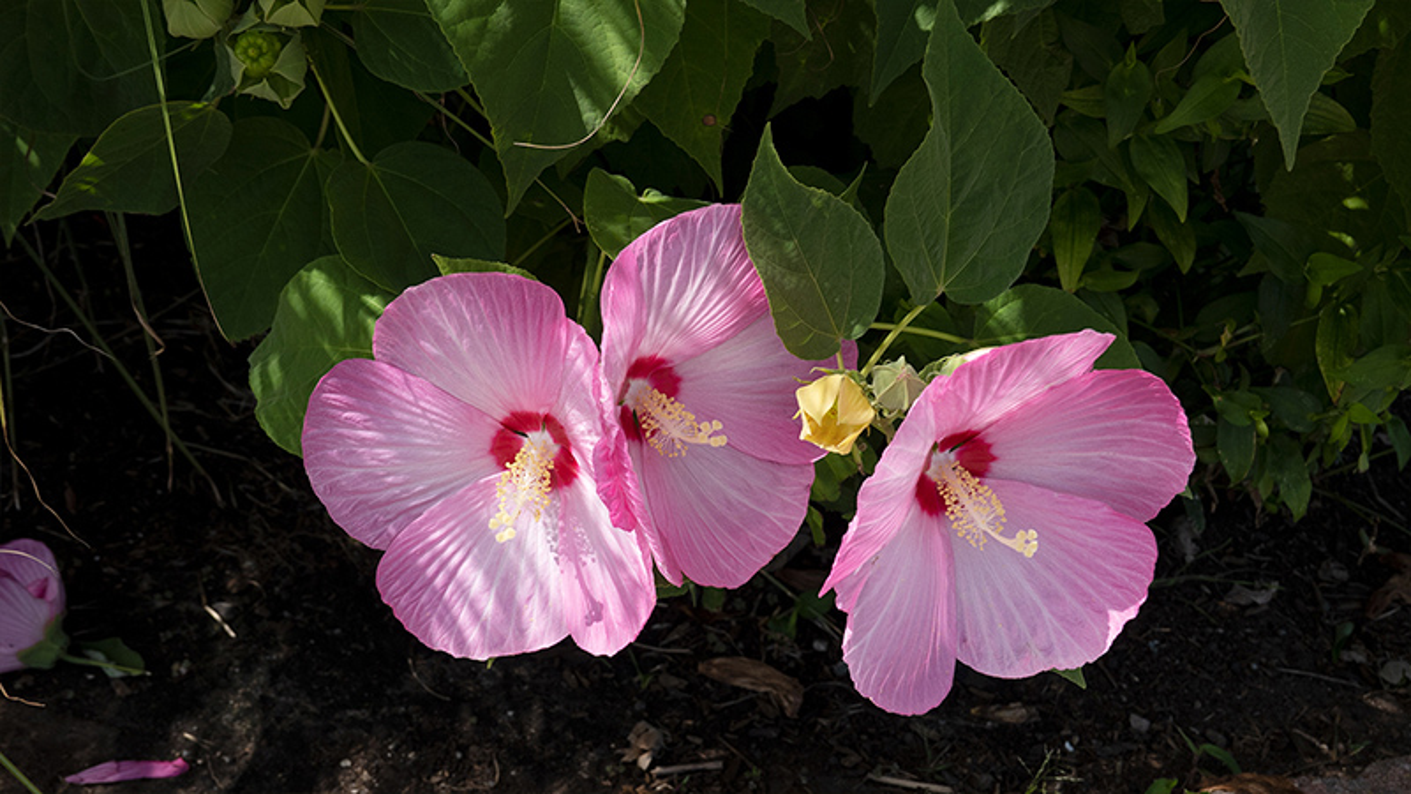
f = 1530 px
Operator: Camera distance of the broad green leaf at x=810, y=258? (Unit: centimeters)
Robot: About 65.3 cm
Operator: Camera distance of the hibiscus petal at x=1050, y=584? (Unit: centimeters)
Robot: About 72.6 cm
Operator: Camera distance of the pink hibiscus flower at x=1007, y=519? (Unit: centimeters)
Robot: About 73.1 cm
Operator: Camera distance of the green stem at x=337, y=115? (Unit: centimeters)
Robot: About 86.0 cm
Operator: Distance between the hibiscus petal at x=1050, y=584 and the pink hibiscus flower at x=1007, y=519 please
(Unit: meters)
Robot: About 0.036 m
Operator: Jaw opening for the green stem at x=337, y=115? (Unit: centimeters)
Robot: About 0.4 cm
